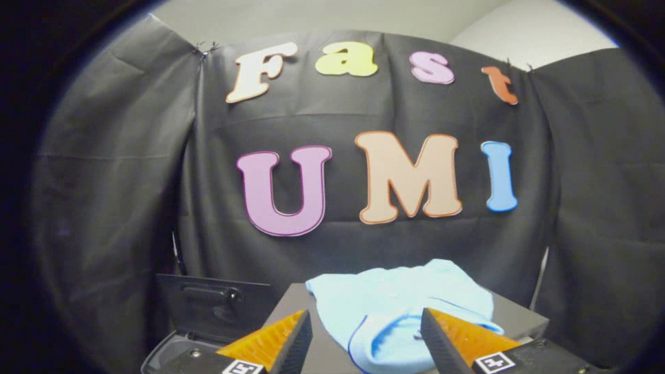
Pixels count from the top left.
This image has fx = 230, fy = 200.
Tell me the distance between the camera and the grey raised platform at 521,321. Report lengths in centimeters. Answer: About 14.1 centimetres
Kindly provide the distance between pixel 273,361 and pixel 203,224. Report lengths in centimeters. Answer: About 68.1 centimetres
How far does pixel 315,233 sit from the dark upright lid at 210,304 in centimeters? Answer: About 36.0 centimetres
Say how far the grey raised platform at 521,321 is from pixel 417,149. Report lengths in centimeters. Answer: About 59.6 centimetres
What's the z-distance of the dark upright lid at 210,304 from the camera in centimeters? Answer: About 39.6 centimetres
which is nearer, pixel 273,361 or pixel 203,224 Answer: Pixel 273,361
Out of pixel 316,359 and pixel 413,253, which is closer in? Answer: Pixel 316,359
